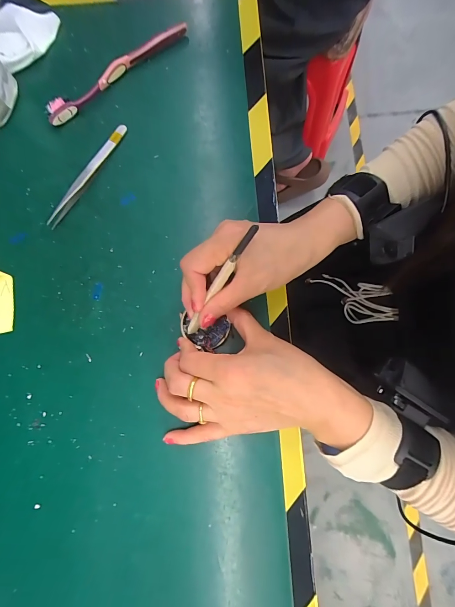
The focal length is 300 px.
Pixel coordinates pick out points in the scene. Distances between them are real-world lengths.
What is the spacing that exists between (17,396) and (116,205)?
19.8cm

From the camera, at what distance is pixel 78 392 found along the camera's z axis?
26.8 cm

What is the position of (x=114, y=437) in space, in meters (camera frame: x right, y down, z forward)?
(-0.097, 0.115, 0.260)

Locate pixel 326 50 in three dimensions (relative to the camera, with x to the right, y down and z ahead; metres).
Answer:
(0.229, -0.584, 0.700)

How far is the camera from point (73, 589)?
239 mm

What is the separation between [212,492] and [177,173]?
0.298 m

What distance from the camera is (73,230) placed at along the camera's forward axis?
29.9 cm

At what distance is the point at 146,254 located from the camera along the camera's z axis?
11.49 inches

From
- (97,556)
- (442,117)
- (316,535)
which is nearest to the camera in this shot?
(97,556)

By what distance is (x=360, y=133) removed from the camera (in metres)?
1.148

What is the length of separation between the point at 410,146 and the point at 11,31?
43.0cm

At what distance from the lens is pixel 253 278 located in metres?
0.234

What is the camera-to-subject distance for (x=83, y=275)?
28.9 centimetres

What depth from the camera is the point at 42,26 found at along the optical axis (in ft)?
1.093

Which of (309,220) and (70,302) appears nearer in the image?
(309,220)

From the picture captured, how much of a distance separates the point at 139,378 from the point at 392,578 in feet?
3.621

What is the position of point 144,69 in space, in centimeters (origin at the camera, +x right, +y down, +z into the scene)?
(-9.0, -25.5, 32.9)

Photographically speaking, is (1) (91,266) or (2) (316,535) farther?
(2) (316,535)

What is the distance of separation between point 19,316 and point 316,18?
76.6 centimetres

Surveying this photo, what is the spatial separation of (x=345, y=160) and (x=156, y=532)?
1244 mm

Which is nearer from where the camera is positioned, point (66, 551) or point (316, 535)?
point (66, 551)

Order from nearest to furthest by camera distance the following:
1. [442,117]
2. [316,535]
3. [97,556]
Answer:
[97,556]
[442,117]
[316,535]

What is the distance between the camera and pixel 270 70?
715 mm
